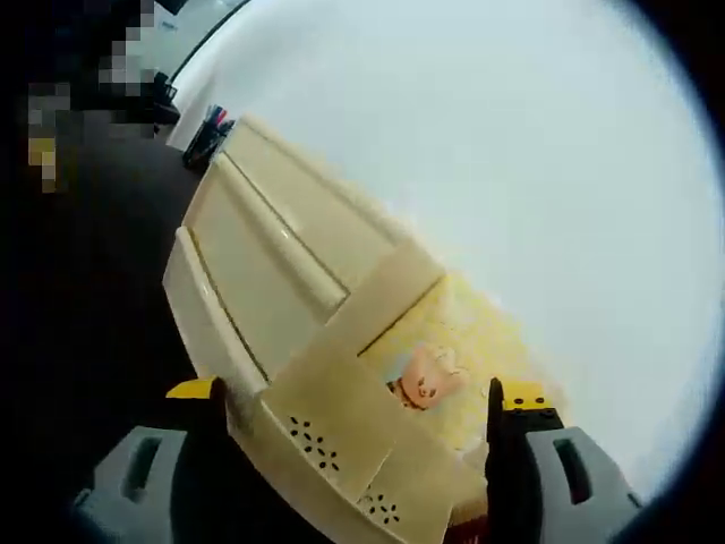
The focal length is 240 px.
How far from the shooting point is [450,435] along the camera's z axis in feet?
0.456

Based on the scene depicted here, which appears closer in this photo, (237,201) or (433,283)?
(237,201)

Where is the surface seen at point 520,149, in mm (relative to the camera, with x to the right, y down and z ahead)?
(202, -154, 223)

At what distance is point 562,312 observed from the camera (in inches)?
7.89

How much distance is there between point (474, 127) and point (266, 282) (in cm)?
31.1

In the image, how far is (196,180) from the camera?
35.1cm

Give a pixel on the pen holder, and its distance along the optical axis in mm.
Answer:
(210, 130), 362 mm

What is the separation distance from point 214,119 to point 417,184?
43.2 cm

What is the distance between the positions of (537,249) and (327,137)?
1.107 ft

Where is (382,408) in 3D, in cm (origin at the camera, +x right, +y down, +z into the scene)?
(1.5, 8.9, 13.7)

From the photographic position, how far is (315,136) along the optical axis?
34.9 cm

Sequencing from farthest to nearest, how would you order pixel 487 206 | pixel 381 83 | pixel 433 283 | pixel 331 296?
pixel 381 83 > pixel 487 206 > pixel 433 283 > pixel 331 296

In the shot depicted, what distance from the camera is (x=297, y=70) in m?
0.390

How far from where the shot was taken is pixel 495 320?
6.87 inches

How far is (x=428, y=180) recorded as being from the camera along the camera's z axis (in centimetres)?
27.3

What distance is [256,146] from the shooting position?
0.103m

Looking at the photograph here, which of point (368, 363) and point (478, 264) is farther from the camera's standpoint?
point (478, 264)

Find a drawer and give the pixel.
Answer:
(340, 436)

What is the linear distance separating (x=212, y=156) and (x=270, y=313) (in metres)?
0.490
